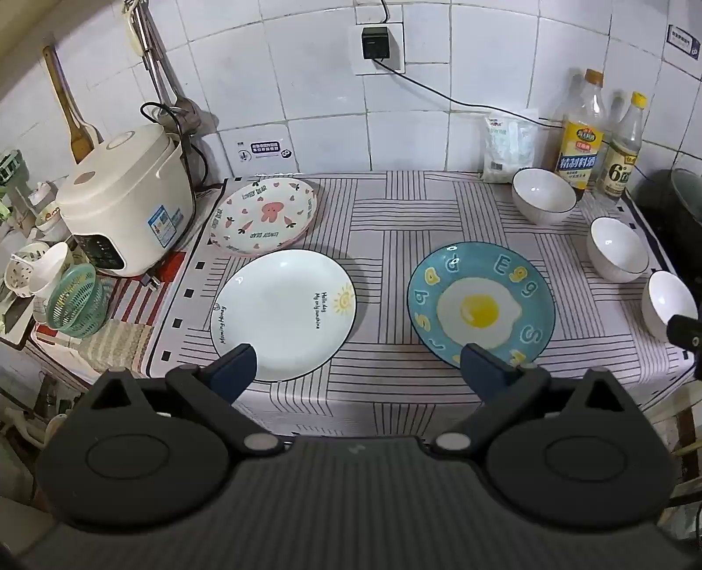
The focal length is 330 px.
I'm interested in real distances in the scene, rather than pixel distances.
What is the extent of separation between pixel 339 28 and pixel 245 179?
35.8cm

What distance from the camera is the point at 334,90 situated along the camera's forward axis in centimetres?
51.8

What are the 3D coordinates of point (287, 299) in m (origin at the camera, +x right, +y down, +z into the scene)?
(-0.097, 0.040, 0.462)

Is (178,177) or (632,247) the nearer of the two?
(632,247)

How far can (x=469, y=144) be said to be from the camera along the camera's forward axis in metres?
0.575

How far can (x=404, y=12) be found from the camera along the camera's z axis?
391 millimetres

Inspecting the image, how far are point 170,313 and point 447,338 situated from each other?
1.378 feet

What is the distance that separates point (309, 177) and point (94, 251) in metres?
0.443

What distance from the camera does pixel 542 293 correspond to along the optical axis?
39.4 centimetres

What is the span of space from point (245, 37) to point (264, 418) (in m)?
0.620

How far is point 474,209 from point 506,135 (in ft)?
0.505

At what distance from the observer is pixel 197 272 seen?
1.685ft

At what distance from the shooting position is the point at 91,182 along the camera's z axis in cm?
38.3

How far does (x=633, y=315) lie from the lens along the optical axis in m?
0.373

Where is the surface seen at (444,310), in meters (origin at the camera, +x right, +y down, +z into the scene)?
(0.117, 0.051, 0.418)

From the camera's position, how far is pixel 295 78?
499mm

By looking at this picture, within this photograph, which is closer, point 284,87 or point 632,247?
point 632,247

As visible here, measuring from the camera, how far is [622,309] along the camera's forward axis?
0.383m

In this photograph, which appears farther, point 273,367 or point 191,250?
point 191,250

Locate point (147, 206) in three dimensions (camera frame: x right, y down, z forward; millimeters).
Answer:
(-344, -108, 458)

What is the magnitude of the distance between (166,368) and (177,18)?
1.950 feet
